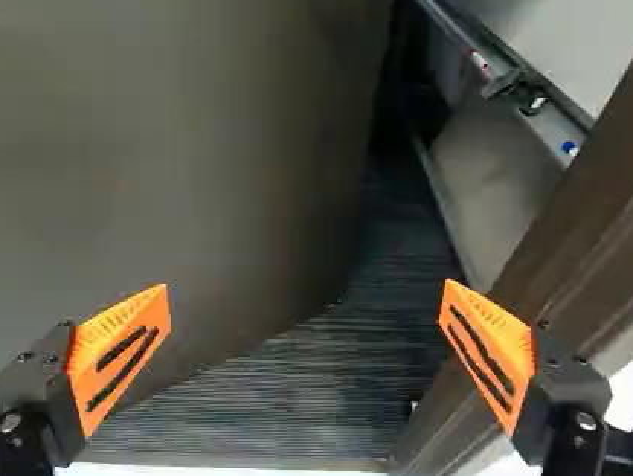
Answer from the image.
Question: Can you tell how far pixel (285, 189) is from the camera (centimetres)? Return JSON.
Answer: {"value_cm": 75.2}

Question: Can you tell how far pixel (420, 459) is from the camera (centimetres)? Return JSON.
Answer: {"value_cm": 72.0}

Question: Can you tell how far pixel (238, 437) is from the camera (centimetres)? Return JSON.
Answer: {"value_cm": 97.1}

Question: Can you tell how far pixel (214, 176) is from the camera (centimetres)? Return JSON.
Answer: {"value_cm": 63.4}

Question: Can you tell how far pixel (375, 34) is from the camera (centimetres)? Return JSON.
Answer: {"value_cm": 61.4}

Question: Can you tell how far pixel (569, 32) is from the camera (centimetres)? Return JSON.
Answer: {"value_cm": 76.1}

